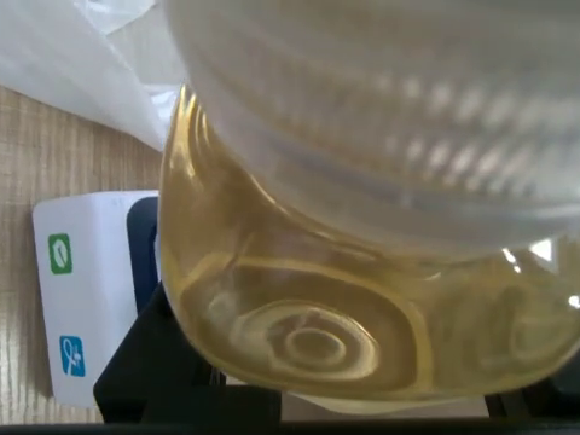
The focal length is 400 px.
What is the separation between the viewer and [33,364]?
18.2cm

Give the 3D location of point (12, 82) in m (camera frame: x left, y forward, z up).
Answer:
(0.124, 0.181, 0.060)

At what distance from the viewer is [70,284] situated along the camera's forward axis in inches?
6.67

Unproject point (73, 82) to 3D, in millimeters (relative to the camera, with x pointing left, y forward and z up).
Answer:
(96, 179, 60)

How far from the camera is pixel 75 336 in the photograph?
16.9 cm

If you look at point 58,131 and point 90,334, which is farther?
point 58,131

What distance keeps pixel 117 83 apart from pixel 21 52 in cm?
3.8

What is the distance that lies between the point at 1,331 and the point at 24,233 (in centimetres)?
4.3

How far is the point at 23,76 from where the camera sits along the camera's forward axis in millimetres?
178

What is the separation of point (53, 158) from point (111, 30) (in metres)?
0.08

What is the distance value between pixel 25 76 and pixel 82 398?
0.465ft

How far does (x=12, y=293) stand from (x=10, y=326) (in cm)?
1.5

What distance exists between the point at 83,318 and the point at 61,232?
0.04m

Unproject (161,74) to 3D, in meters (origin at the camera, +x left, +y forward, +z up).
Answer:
(0.079, 0.248, 0.089)

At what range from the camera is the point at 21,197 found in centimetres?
18.5

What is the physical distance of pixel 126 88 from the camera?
178 millimetres

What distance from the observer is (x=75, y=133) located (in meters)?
0.21

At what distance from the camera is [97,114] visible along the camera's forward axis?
7.89 inches

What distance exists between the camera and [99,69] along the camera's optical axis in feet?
0.55
